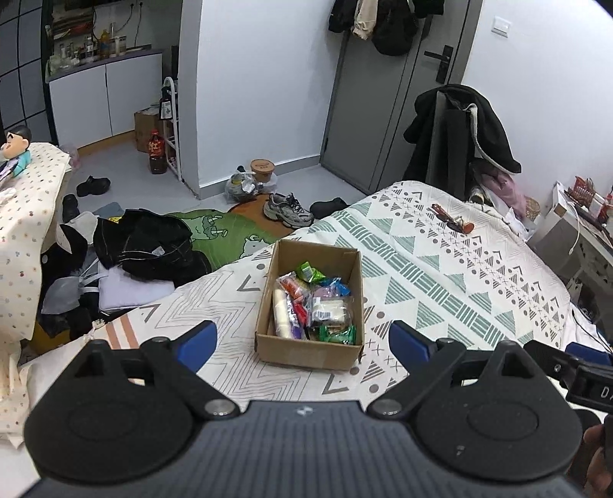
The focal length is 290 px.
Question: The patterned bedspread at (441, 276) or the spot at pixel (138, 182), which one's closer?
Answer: patterned bedspread at (441, 276)

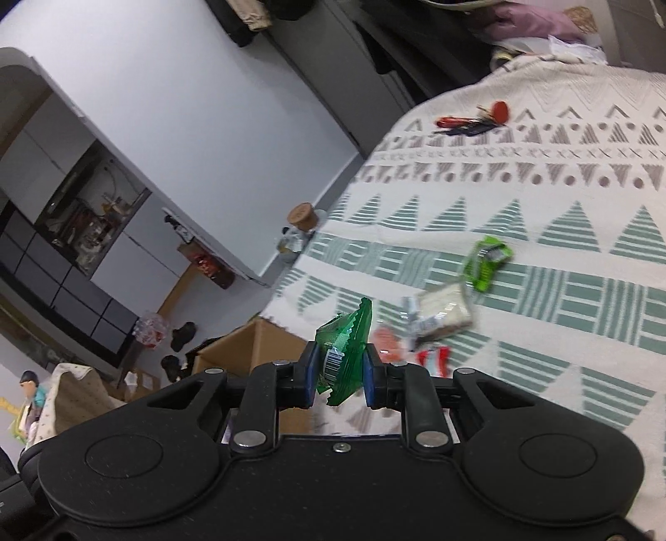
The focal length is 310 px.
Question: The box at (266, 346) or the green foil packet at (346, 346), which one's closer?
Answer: green foil packet

